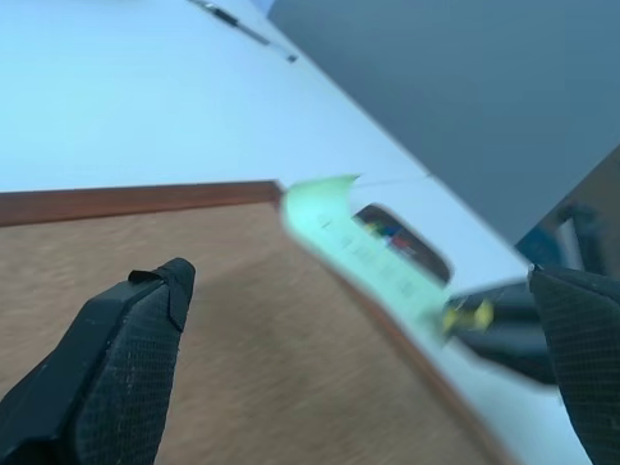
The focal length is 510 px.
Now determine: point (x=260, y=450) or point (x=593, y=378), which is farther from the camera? Point (x=260, y=450).
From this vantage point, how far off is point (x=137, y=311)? 3.1 in.
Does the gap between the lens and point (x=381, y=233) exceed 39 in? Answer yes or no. No.
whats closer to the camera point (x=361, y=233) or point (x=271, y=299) Point (x=361, y=233).
